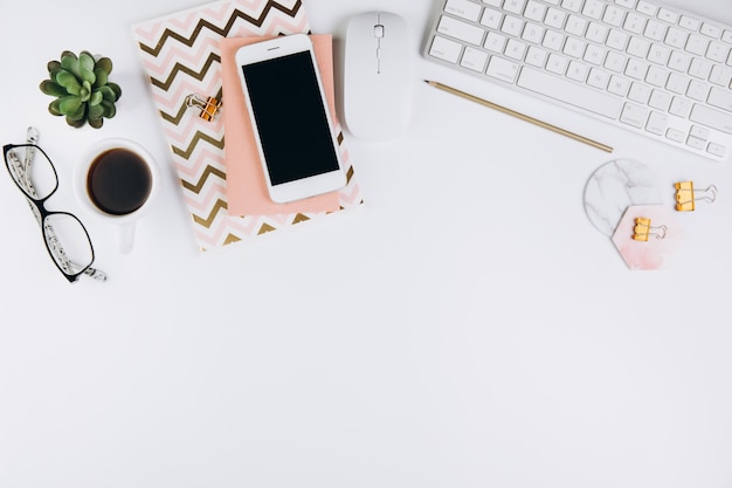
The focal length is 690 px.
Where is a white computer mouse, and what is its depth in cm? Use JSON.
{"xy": [378, 76], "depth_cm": 58.4}
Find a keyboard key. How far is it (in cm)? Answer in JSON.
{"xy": [570, 93], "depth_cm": 60.4}
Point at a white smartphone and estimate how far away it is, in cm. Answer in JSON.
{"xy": [290, 118], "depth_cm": 58.4}
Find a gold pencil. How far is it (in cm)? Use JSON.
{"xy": [519, 115], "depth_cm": 60.7}
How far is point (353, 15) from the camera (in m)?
0.607
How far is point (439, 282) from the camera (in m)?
0.616
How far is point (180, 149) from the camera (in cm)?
59.4
